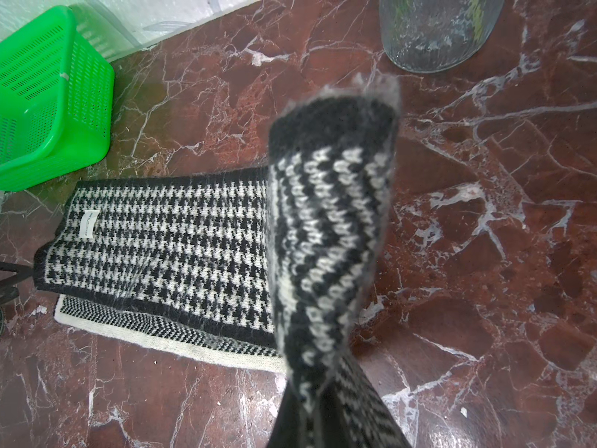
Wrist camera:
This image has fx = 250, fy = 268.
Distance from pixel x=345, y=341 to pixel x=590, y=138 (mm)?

323

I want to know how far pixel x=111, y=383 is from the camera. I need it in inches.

15.5

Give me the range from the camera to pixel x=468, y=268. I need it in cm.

24.7

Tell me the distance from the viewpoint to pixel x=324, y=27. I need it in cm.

35.8

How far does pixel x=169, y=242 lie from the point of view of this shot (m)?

0.373

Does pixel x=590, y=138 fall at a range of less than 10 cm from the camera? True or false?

false

